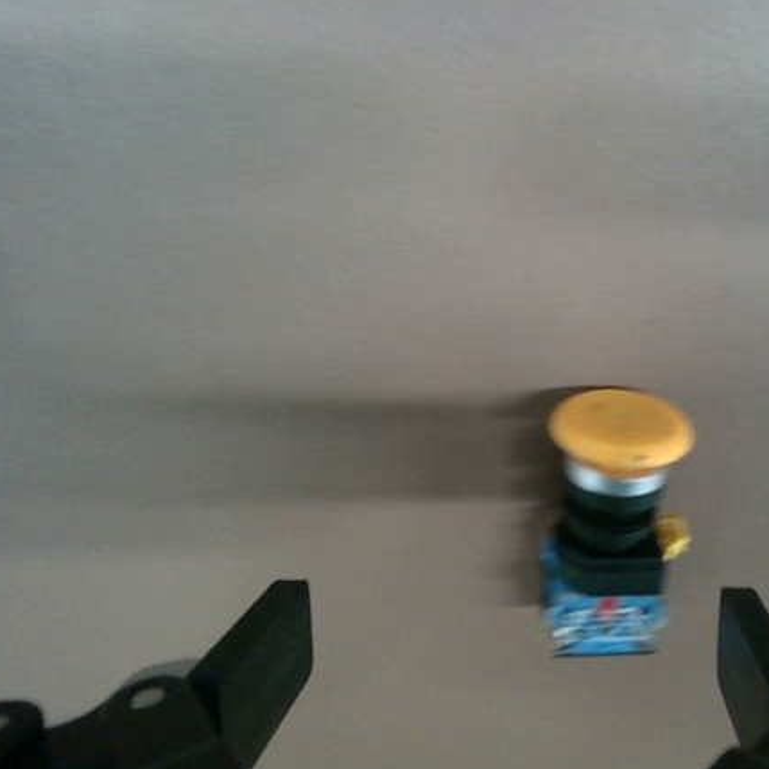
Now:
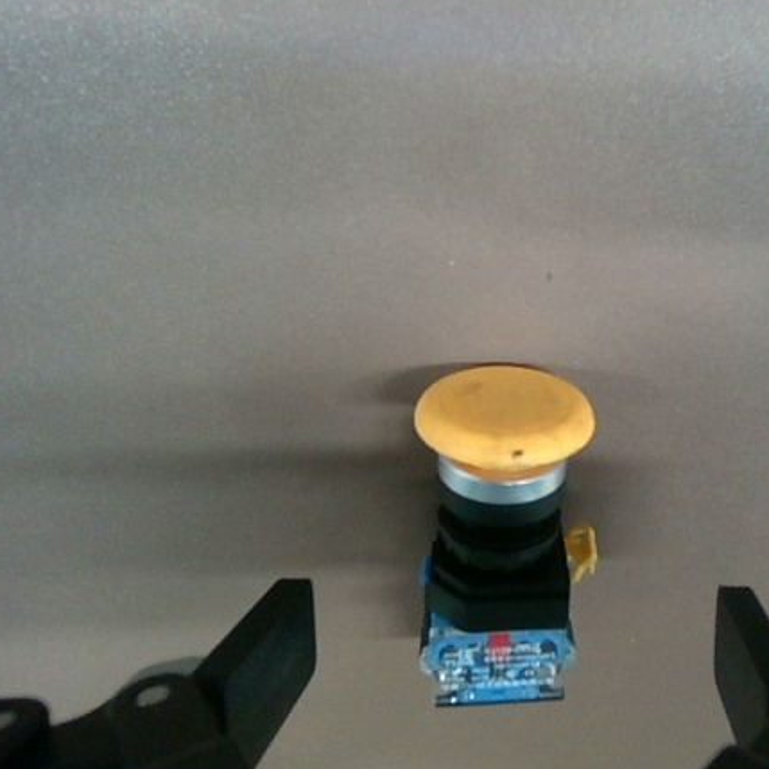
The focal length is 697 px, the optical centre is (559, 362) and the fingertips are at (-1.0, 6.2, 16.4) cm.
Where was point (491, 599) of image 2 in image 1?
[603, 570]
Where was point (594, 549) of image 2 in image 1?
[684, 532]
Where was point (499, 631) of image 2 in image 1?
[608, 597]
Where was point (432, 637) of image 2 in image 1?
[555, 600]
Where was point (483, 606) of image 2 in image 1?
[596, 576]
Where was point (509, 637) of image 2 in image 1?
[616, 601]
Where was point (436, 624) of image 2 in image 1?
[558, 590]
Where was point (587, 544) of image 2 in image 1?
[675, 530]
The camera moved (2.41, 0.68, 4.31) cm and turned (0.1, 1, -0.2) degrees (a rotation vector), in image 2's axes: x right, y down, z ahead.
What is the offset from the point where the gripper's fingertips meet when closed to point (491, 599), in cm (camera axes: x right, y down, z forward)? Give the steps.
Same point in image 1: (603, 570)
Lens distortion: small
Without the rotation = (603, 570) rotated by (-0.1, -1, 0.2) degrees = (590, 571)
Parallax in x = 590 - 491 = 99 px
Pixels from centre = 590 - 559 = 31 px
Depth = (focal length · move right - pixels from centre · move ahead) / parallax = (697 · 2.41 - 31 · 4.31) / 99 = (1679.77 - 133.61) / 99 = 1546.16 / 99 = 15.6 cm
Right of the camera = (x - centre x) · depth / focal length = (491 - 559) · 15.6 / 697 = -1.5 cm
Down from the camera = (y - centre y) · depth / focal length = (599 - 362) · 15.6 / 697 = 5.3 cm
From the fingertips = (right, down, depth) - fingertips = (-1.5, 5.3, 15.6) - (-1.0, 6.2, 16.4) = (-0.5, -0.9, -0.8) cm
Between the fingers? yes
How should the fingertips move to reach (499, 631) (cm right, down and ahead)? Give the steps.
Same point in image 1: (608, 597)
Lens distortion: small
Without the rotation = (608, 597) rotated by (-0.1, -1, 0.2) degrees = (595, 598)
Parallax in x = 595 - 499 = 96 px
Pixels from centre = 595 - 559 = 36 px
Depth = (focal length · move right - pixels from centre · move ahead) / parallax = (697 · 2.41 - 36 · 4.31) / 96 = (1679.77 - 155.16) / 96 = 1524.61 / 96 = 15.9 cm
Right of the camera = (x - centre x) · depth / focal length = (499 - 559) · 15.9 / 697 = -1.4 cm
Down from the camera = (y - centre y) · depth / focal length = (631 - 362) · 15.9 / 697 = 6.1 cm
From the fingertips = (right, down, depth) - fingertips = (-1.4, 6.1, 15.9) - (-1.0, 6.2, 16.4) = (-0.4, -0.1, -0.5) cm
Between the fingers? yes
